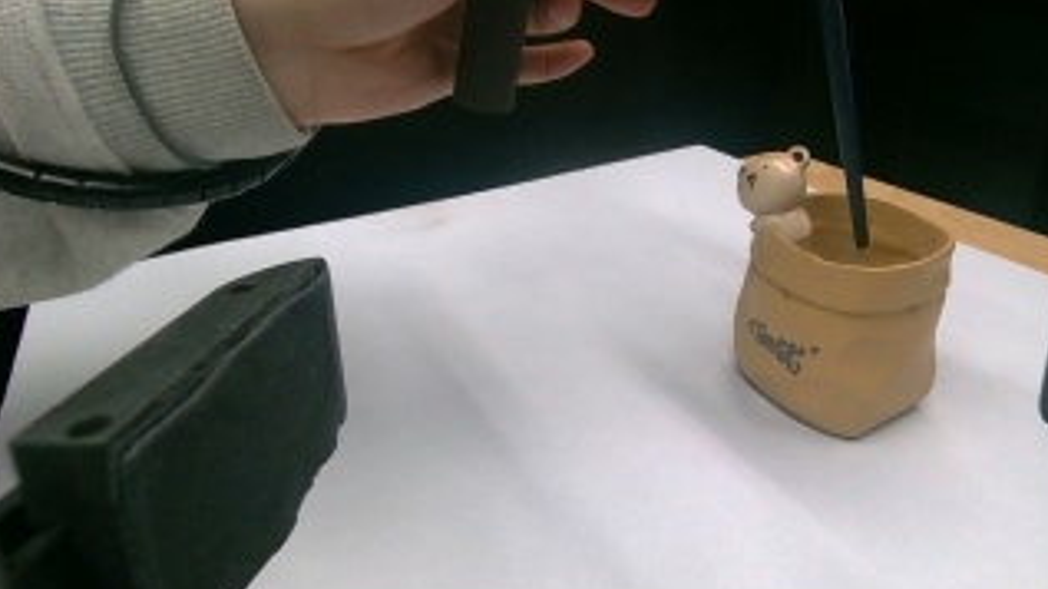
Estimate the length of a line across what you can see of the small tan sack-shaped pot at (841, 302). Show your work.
Real size ≈ 7.8 cm
Edges: (737, 299), (934, 329)
Size in the image = √((934 − 737)² + (329 − 299)²) = 199 px
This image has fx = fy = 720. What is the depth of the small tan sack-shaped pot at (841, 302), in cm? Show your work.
Depth = focal length × real size ÷ size in the image = 720 × 7.8 ÷ 199 = 28.2 cm
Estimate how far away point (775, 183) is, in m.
0.280
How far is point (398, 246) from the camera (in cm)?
47.0
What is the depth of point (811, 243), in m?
0.321
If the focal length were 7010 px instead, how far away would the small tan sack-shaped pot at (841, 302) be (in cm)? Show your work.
Depth = focal length × real size ÷ size in the image = 7010 × 7.8 ÷ 199 = 274.8 cm
